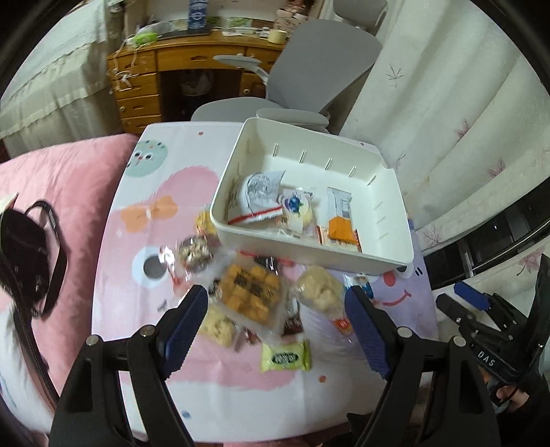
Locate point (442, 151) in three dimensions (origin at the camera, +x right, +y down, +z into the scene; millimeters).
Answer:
(363, -177, 323)

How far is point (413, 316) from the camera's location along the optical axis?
33.7cm

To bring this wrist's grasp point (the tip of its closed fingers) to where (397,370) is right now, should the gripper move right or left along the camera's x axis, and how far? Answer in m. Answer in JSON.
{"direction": "right", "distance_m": 0.043}

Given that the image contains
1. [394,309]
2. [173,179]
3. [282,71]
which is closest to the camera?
[394,309]

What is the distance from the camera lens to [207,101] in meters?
1.364

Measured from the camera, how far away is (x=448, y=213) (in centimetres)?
32.7

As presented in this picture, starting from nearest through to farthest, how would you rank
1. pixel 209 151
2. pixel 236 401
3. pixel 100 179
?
pixel 236 401
pixel 209 151
pixel 100 179

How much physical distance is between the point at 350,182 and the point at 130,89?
1334 mm

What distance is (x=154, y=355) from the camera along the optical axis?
0.062 m

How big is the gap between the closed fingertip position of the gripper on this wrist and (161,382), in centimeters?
9.0

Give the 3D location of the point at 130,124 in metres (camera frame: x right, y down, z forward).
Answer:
(-0.986, -0.747, 1.066)

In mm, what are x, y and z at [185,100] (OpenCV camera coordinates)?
(-676, -1009, 1281)

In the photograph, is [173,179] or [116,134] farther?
[116,134]

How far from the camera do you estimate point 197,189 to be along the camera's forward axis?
1.215 feet

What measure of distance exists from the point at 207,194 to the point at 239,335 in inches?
9.70

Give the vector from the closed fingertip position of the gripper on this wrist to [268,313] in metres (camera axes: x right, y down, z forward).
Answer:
(-0.006, 0.061, 0.110)

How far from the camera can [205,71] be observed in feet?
3.619

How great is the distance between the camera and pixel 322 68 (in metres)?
0.578

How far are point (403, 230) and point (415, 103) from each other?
0.368 m

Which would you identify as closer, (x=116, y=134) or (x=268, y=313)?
(x=268, y=313)

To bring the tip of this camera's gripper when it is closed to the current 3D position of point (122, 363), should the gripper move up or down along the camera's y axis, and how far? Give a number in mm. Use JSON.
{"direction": "down", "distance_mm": 17}

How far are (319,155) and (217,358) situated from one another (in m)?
0.421

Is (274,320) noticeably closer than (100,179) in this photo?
Yes

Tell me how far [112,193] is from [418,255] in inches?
33.62

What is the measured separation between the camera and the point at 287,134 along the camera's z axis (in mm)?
389

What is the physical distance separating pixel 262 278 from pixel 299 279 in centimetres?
5.8

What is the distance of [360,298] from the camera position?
0.316 ft
